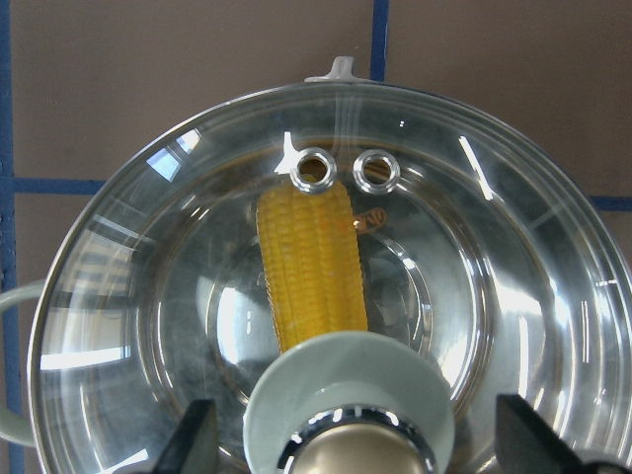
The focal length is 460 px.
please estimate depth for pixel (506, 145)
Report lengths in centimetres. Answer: 17.9
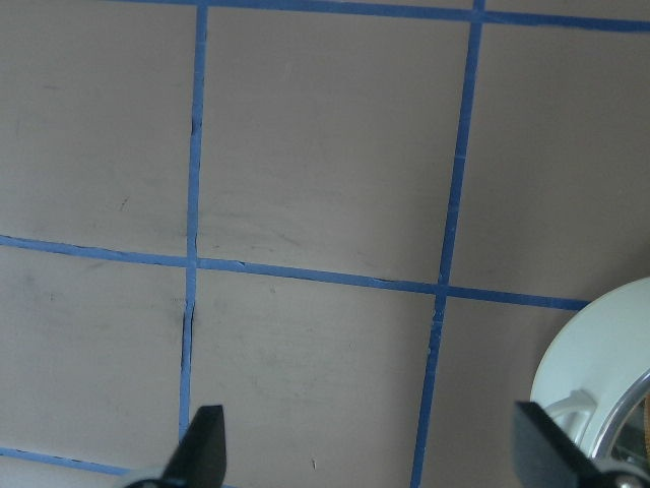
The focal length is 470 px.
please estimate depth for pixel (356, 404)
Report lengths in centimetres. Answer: 46.0
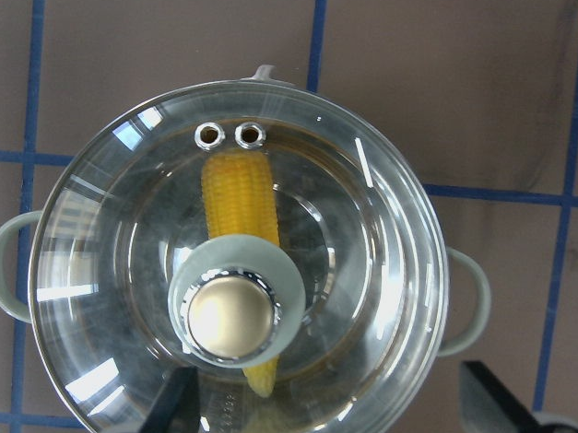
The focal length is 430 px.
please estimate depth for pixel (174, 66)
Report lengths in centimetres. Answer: 37.2
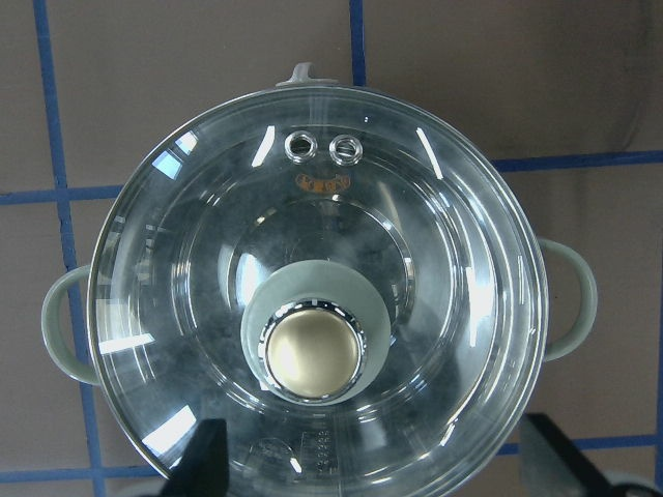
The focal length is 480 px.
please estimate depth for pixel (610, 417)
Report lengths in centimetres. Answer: 40.4
